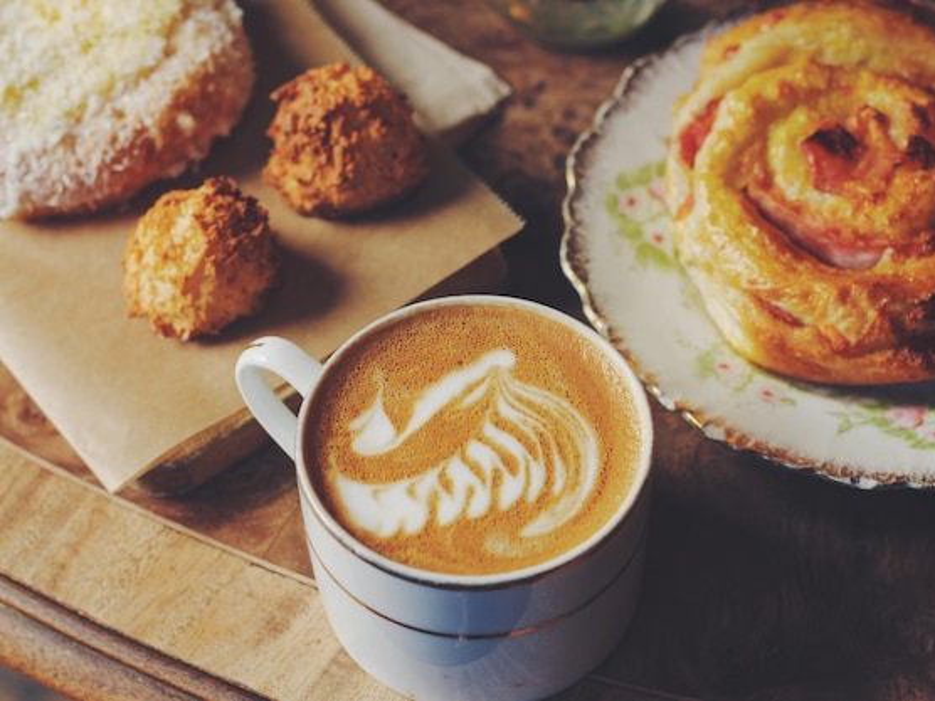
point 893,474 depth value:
41.5 cm
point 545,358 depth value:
39.4 cm
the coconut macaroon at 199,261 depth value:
44.6 cm
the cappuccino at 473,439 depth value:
38.1 cm
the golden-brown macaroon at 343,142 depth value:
47.1 cm
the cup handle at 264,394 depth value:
39.9 cm
